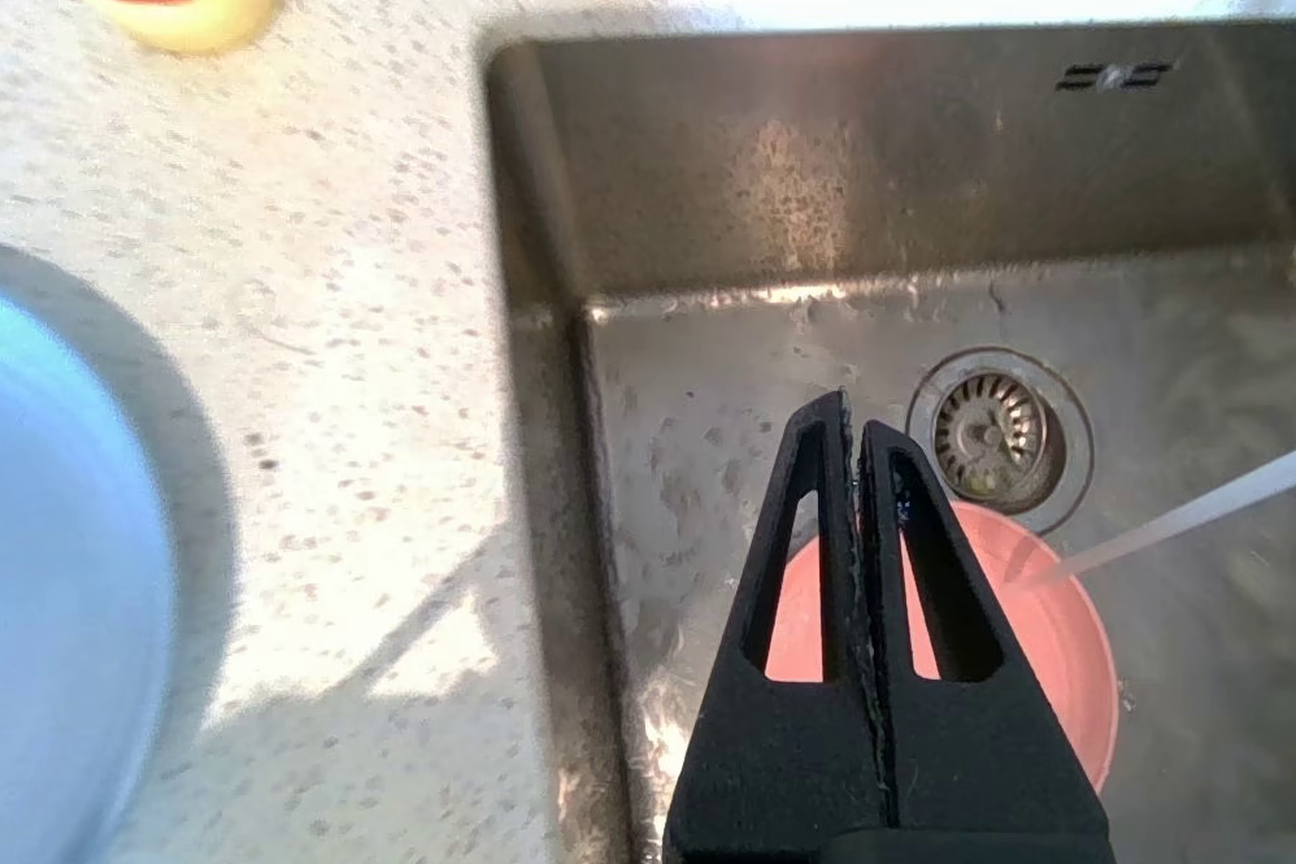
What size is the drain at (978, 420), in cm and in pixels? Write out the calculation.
Real size ≈ 11.4 cm
Edges: (917, 393), (1089, 470)
Size in the image = √((1089 - 917)² + (470 - 393)²) = 188 px
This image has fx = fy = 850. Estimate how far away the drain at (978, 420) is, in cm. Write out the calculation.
Depth = focal length × real size / size in the image = 850 × 11.4 / 188 = 51.5 cm
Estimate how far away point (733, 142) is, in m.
0.369
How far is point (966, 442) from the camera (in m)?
0.502
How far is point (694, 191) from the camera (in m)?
0.399
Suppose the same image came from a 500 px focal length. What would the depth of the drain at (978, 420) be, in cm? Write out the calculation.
Depth = focal length × real size / size in the image = 500 × 11.4 / 188 = 30.3 cm
